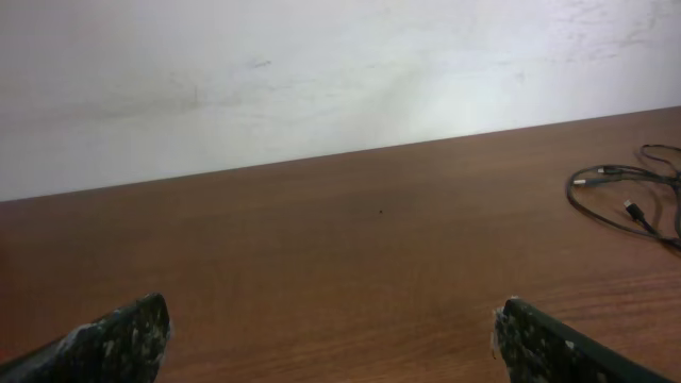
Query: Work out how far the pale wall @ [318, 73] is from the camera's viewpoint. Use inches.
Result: about 22.1 in
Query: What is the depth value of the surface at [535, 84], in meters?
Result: about 0.622 m
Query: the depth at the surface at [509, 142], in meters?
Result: about 0.611 m
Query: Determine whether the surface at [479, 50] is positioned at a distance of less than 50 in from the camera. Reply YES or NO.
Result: YES
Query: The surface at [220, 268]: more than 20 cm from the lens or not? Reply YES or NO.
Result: YES
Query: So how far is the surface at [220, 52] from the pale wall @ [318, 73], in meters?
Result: about 0.154 m
